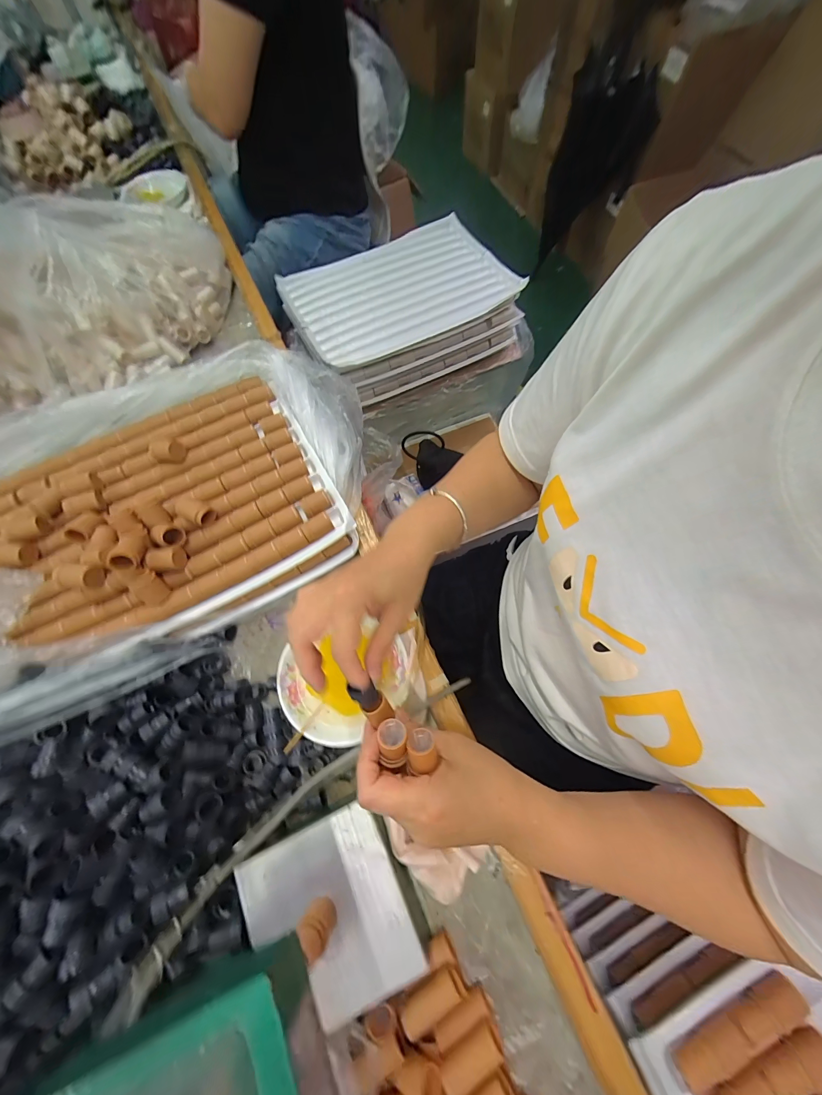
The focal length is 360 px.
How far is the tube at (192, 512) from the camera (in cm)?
41.6
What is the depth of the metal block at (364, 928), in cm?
30.3
